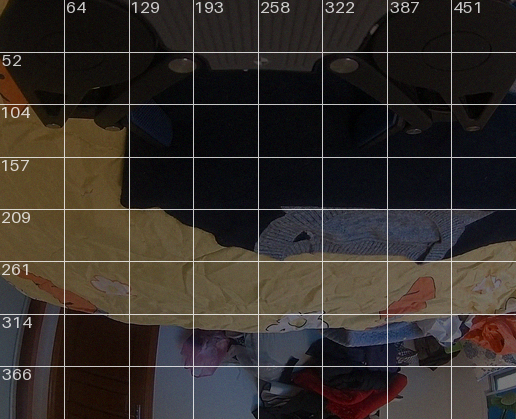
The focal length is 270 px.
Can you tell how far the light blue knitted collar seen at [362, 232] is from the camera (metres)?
0.22

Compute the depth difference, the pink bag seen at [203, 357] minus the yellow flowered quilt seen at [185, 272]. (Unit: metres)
1.30

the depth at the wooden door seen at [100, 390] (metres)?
1.49

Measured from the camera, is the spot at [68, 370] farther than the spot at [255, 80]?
Yes

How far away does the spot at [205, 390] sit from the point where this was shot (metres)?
1.70

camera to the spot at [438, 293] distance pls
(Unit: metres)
0.35

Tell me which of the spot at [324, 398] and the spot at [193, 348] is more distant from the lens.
spot at [193, 348]

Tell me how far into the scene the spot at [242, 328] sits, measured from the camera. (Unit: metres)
0.44

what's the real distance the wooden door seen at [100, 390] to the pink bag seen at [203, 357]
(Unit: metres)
0.95

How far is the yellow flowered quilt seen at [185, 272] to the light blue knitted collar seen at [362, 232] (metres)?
0.18

